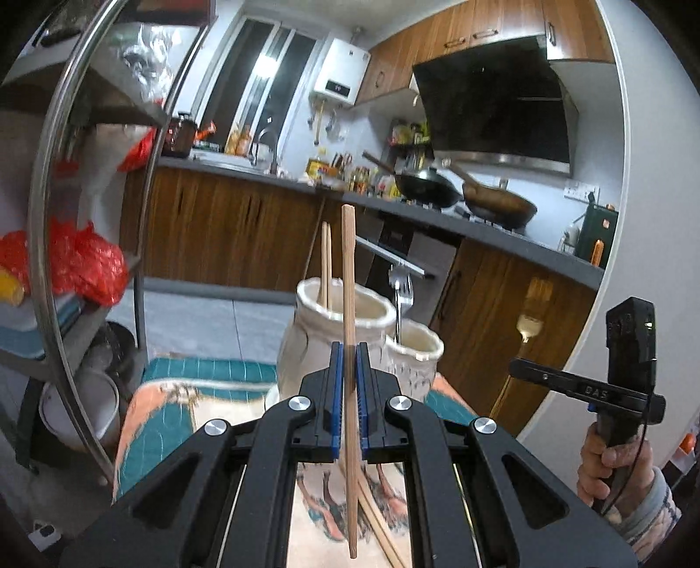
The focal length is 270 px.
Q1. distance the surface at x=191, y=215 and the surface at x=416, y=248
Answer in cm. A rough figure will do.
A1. 119 cm

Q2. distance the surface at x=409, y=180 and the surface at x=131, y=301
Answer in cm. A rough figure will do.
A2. 161 cm

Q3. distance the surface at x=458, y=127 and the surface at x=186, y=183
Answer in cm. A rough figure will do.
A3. 150 cm

